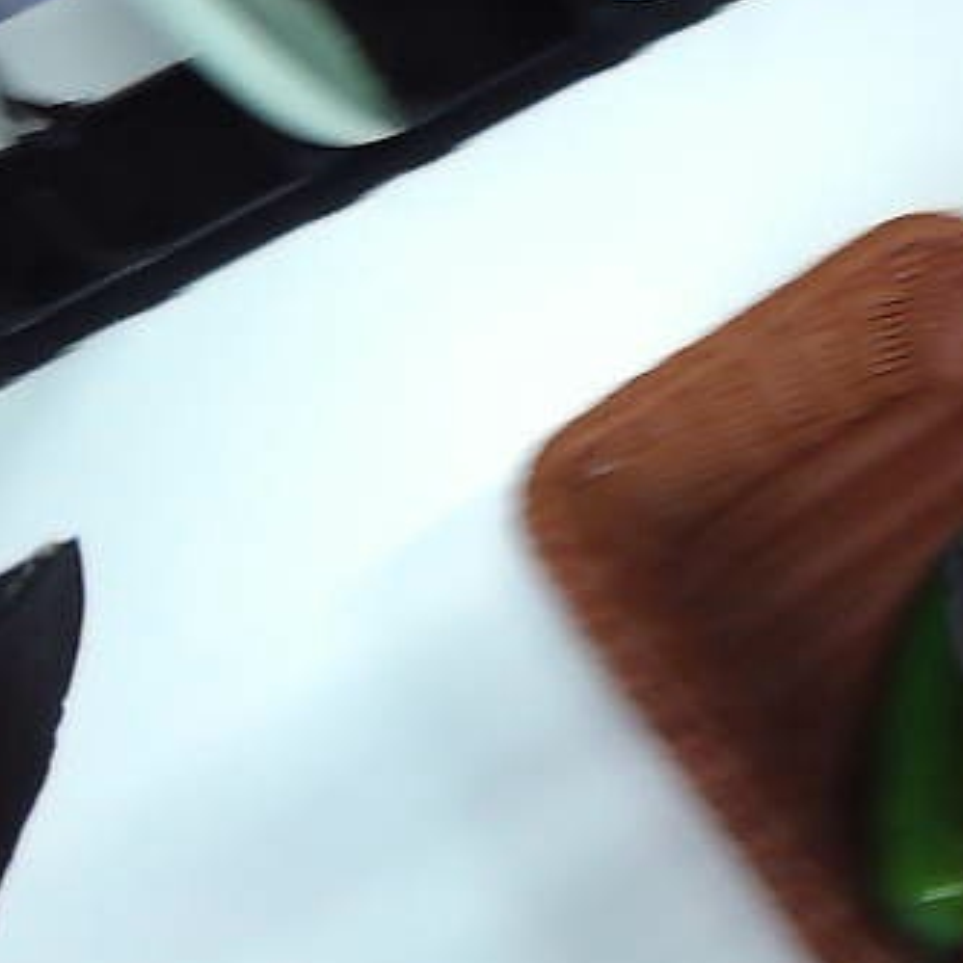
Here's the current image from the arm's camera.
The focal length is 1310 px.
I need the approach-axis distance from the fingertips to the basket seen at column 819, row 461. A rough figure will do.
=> About 31 cm.
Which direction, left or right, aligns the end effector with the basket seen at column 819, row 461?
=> Right.
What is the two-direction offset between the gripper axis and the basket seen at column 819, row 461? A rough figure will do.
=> Right: 11 cm, down: 14 cm.
